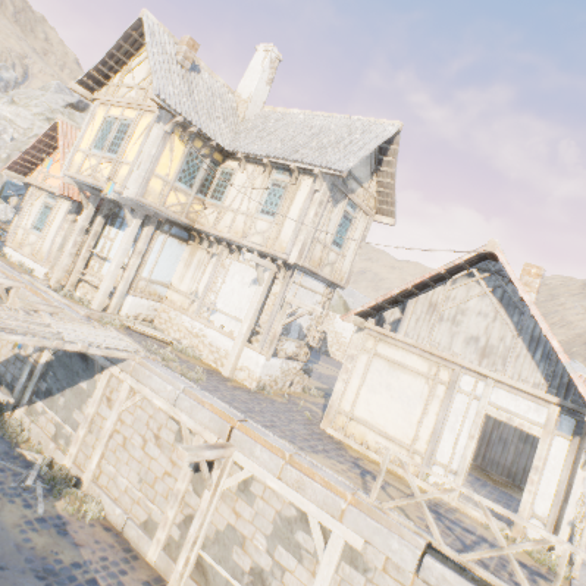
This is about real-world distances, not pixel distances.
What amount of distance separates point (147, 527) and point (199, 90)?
1332cm

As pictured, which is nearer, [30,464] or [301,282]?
[30,464]

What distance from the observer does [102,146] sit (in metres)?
15.6

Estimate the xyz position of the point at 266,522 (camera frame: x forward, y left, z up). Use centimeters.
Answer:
(990, 51, -435)

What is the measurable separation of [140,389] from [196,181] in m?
7.56

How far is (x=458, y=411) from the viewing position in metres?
11.8

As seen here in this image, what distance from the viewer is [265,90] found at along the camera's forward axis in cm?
1886

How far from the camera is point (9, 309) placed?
464 inches

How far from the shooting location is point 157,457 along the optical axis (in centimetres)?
1157

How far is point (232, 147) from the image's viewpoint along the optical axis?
1626 centimetres

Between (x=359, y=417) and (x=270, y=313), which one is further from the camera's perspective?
(x=270, y=313)

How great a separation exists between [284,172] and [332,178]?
5.63ft

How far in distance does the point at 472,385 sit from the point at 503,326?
1.60 meters

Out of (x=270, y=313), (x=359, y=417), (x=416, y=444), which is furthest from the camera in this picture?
(x=270, y=313)

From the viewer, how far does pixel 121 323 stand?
15.8 meters

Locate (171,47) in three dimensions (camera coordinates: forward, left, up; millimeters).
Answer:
(15405, 4278, 8617)

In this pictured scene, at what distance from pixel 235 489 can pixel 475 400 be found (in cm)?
587

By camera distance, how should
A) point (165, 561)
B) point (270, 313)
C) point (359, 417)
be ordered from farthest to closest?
point (270, 313), point (359, 417), point (165, 561)

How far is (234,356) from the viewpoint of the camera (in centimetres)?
1502

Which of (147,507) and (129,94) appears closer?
(147,507)

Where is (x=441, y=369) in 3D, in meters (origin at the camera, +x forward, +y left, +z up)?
(12.20, -3.73, -1.82)

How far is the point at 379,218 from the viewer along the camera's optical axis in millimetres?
18067

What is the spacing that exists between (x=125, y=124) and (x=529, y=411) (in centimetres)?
1438
